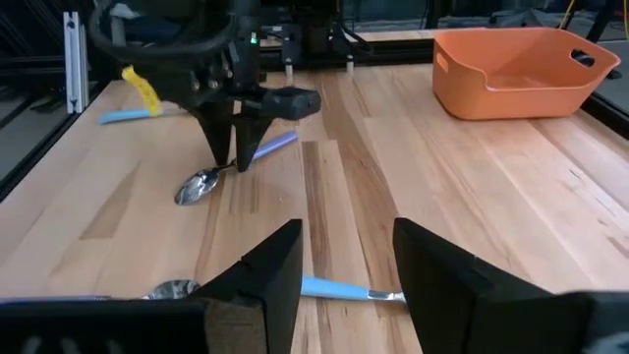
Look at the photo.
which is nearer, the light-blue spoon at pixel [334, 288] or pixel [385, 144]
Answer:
The light-blue spoon at pixel [334, 288].
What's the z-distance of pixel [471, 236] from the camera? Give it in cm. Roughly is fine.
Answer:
29 centimetres.
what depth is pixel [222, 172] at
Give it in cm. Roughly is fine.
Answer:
36 centimetres.
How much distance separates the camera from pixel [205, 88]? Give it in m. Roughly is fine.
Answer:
0.26 metres.
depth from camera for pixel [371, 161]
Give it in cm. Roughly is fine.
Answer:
37 centimetres.
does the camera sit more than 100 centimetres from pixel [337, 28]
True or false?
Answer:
False.
